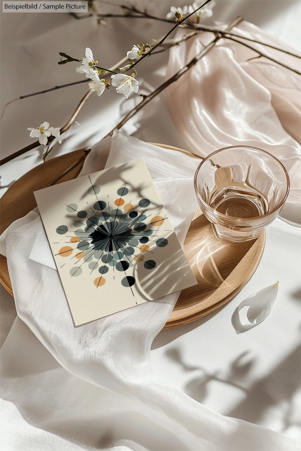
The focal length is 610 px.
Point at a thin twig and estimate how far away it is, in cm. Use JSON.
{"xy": [173, 78], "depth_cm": 67.9}
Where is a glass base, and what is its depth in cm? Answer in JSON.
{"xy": [234, 234], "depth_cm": 56.6}
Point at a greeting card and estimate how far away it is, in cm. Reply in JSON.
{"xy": [111, 241], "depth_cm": 57.3}
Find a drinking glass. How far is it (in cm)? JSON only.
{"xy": [240, 190], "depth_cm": 60.6}
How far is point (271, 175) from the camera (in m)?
0.584
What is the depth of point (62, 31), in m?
0.699
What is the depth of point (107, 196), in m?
0.600
